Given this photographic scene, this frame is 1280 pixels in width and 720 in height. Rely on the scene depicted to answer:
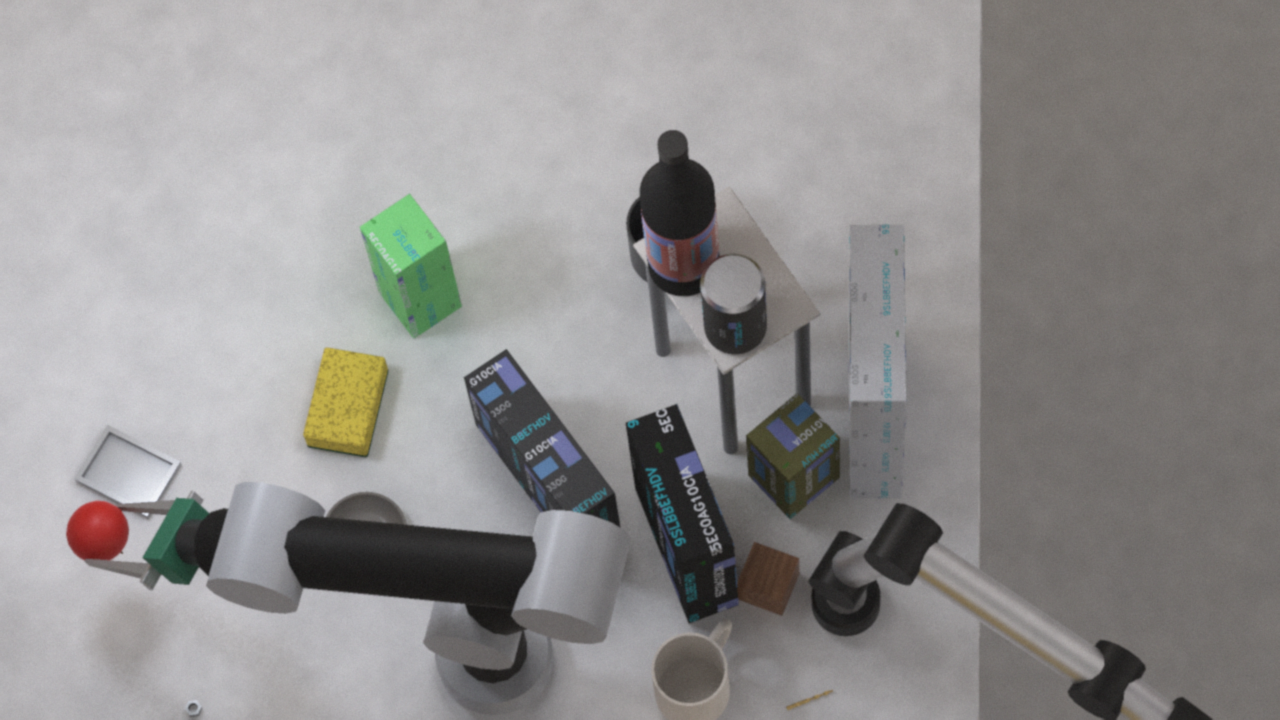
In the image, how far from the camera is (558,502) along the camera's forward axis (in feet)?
13.222

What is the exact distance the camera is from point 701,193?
12.395 feet

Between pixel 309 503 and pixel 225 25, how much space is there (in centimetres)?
81.7

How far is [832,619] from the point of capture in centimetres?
408.7

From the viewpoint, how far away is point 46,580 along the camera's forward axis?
4.184 meters

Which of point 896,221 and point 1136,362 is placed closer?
point 896,221

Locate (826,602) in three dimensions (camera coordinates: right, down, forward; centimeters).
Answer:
(20.2, 26.3, 409.5)

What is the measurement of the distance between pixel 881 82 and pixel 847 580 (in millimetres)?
678

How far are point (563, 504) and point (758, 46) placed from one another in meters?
0.663

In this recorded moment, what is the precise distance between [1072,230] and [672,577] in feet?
4.042

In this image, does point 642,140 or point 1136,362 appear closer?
point 642,140

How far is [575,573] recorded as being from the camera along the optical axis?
12.229 feet

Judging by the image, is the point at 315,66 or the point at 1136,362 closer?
the point at 315,66

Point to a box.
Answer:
(793, 456)

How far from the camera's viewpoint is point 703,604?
4.086 meters

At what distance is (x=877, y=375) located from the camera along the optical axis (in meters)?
3.901

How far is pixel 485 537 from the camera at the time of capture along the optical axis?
3.777m

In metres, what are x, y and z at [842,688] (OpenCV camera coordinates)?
(0.219, 0.356, 4.095)
